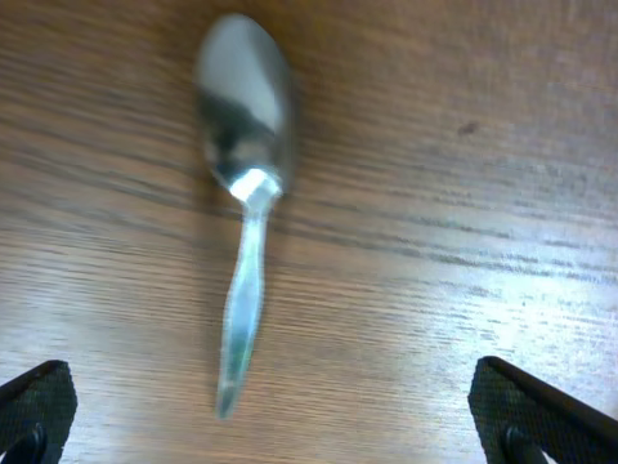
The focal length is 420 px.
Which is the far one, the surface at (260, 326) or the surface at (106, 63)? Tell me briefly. I think the surface at (260, 326).
